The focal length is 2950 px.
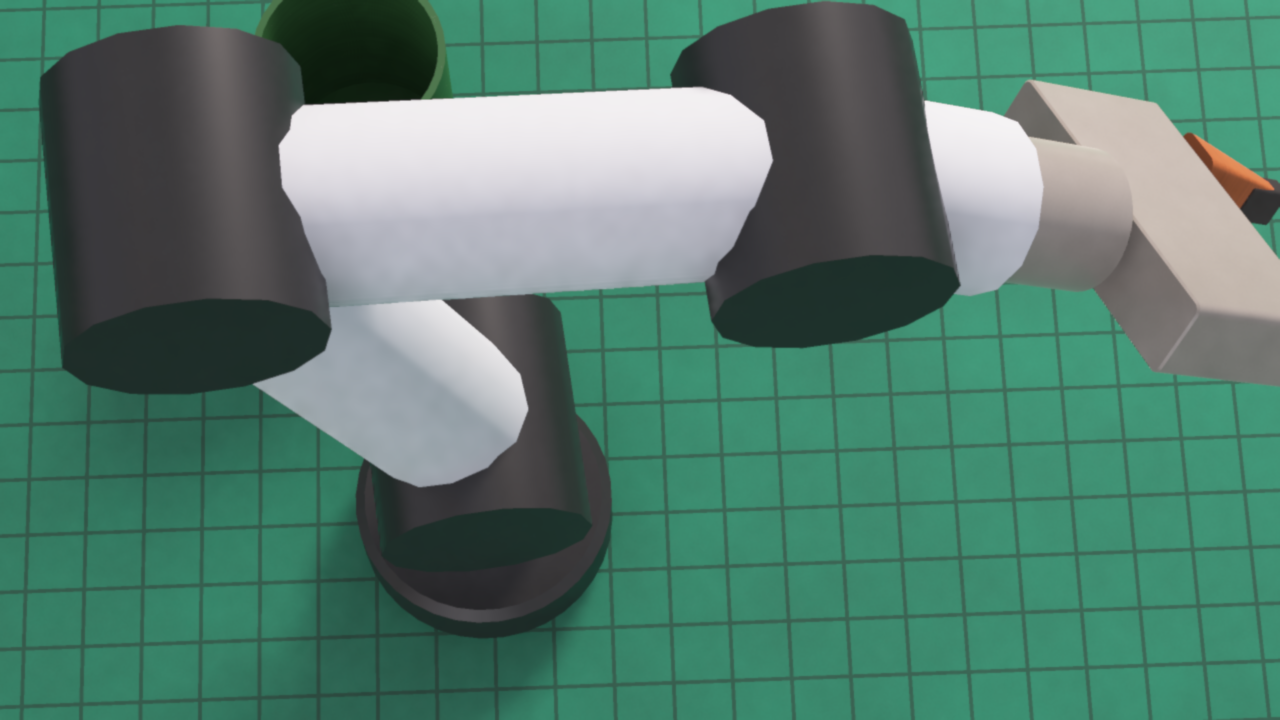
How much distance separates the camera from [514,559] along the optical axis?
1.131 metres

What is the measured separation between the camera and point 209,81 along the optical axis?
85.4 cm

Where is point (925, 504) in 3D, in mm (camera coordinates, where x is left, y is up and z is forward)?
(-119, -60, 1228)

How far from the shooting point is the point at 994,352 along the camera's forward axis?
49.20 inches

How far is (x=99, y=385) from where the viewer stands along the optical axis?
882 mm

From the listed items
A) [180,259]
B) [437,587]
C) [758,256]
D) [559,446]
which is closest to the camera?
[180,259]

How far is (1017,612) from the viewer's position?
1.213 m

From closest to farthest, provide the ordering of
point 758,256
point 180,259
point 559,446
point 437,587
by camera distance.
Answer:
point 180,259 < point 758,256 < point 559,446 < point 437,587

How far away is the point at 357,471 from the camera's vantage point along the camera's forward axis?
123.2 centimetres

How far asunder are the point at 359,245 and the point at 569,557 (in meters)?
0.340

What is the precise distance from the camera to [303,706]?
47.22 inches

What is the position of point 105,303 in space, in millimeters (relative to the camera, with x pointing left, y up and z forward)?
(151, 16, 834)

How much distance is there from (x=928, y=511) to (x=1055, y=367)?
0.084 metres

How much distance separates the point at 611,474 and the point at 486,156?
37.1 cm

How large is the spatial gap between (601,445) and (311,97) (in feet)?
0.652

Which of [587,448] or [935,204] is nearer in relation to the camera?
[935,204]

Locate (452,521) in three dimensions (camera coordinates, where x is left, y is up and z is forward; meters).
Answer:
(0.068, -0.059, 1.071)

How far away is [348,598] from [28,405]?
161 mm

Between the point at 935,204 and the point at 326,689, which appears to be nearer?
the point at 935,204

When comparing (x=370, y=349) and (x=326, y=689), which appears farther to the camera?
(x=326, y=689)

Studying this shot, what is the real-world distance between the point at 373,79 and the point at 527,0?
7.9 cm

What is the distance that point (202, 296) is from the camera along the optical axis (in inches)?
32.63

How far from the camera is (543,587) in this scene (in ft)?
3.871
